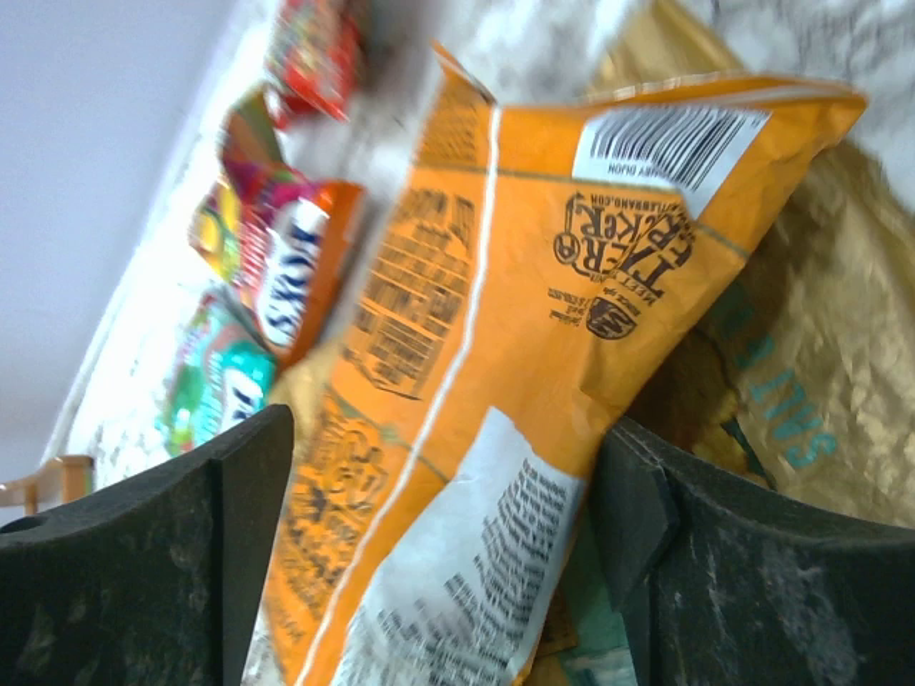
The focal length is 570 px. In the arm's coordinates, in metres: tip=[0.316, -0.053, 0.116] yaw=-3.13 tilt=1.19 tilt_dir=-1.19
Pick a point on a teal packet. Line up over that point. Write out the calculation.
Teal packet: at (223, 372)
Going straight down, the gripper lands at: (612, 421)
Gap right in the image ≈ -0.245 m
Gap up in the image ≈ 0.038 m
Image right, in the arm's axes = (cos(yaw), sin(yaw)) = (cos(-3.13), sin(-3.13)) = (-1.000, -0.012)
Image up, in the arm's axes = (-sin(yaw), cos(yaw)) = (0.012, -1.000)
Move = gap right × image right + gap up × image up = -0.245 × (-1.000, -0.012) + 0.038 × (0.012, -1.000) = (0.245, -0.035) m
Goal = tip + move = (0.316, -0.053) + (0.245, -0.035) = (0.561, -0.088) m
Length of the move = √(0.245² + (-0.035)²) = 0.247 m
Lined up to begin with (within 0.02 m)? 0.247 ≥ 0.02, so no
